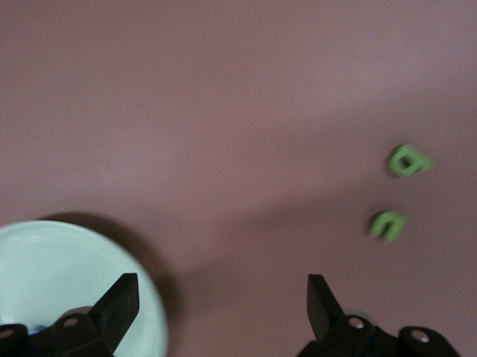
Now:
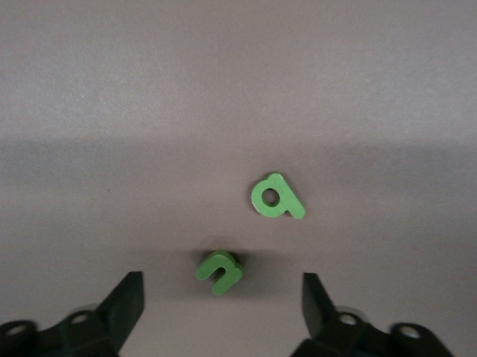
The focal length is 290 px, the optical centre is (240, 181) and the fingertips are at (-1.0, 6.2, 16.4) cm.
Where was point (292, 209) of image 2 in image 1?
[422, 164]
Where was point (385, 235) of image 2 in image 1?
out of view
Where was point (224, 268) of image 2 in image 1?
[391, 221]
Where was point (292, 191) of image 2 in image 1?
[419, 152]
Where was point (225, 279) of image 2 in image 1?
[394, 228]
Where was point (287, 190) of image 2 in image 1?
[415, 153]
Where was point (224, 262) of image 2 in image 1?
[391, 215]
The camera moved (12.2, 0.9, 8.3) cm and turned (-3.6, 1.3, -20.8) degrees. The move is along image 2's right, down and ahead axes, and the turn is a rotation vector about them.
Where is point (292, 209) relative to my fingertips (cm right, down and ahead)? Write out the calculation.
Match in image 1: (422, 164)
Lens distortion: small
With the camera's turn undone = (422, 164) rotated by (3.6, -1.3, 20.8) degrees = (410, 210)
Disparity in x = 410 - 292 = 118 px
Pixels from centre = 410 - 240 = 170 px
Depth = (focal length × move right - pixels from centre × move ahead) / disparity = (290 × 12.2 - 170 × 8.3) / 118 = (3538 - 1411) / 118 = 2127 / 118 = 18.0 cm
Right of the camera = (x - centre x) × depth / focal length = (292 - 240) × 18.0 / 290 = 3.2 cm
Down from the camera = (y - centre y) × depth / focal length = (209 - 181) × 18.0 / 290 = 1.7 cm
From the fingertips = (right, down, depth) - fingertips = (3.2, 1.7, 18.0) - (-1.0, 6.2, 16.4) = (4.2, -4.5, 1.6) cm
Between the fingers? no
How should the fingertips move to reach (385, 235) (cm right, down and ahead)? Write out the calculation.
Match in image 1: out of view, so can't triangulate
Depth ≈ 18.1 cm
Right of the camera = (x - centre x) × depth / focal length = (385 - 240) × 18.1 / 290 = 9.1 cm
Down from the camera = (y - centre y) × depth / focal length = (235 - 181) × 18.1 / 290 = 3.4 cm
From the fingertips = (right, down, depth) - fingertips = (9.1, 3.4, 18.1) - (-1.0, 6.2, 16.4) = (10.1, -2.8, 1.7) cm
Between the fingers? no
